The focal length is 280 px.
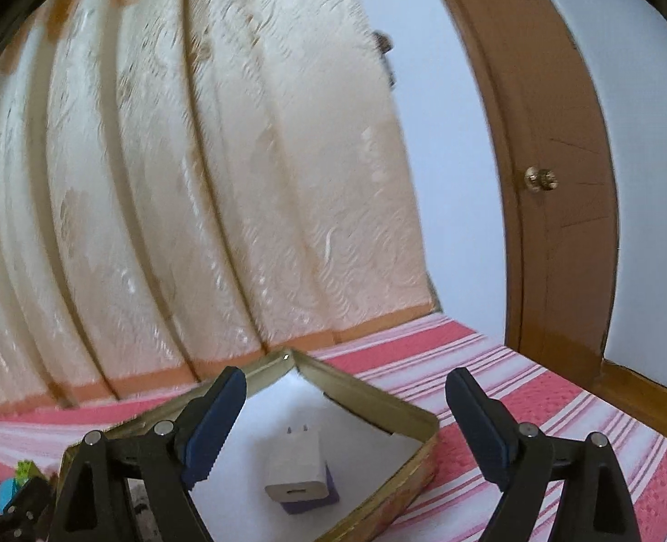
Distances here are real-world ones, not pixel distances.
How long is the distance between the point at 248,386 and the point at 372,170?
0.950 feet

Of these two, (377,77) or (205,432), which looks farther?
(377,77)

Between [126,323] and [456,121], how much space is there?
631 mm

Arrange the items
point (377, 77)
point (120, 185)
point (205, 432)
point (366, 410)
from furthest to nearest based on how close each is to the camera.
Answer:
point (377, 77)
point (120, 185)
point (366, 410)
point (205, 432)

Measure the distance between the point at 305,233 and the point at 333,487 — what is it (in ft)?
0.876

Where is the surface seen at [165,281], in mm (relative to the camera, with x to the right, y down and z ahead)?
(-214, 10, 313)

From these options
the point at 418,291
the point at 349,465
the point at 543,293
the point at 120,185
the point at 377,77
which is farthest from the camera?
the point at 543,293

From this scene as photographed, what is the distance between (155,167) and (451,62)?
55.8cm

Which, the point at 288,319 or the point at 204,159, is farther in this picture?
the point at 288,319

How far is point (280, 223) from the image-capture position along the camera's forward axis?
0.314 meters

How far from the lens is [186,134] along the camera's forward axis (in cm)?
26.1

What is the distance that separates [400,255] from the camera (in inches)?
14.81

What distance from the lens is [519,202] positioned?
0.511m

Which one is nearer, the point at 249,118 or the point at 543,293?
the point at 249,118

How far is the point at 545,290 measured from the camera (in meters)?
0.583

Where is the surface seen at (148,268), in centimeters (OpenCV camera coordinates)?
(-23.6, -0.7, 30.2)

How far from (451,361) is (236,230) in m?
0.288

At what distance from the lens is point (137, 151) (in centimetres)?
27.6

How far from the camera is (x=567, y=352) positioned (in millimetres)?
687

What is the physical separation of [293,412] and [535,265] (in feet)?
2.070

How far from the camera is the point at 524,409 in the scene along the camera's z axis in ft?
0.603

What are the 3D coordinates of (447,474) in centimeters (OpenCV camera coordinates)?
(8.1, 14.5, 15.0)

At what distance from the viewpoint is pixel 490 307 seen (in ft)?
1.753
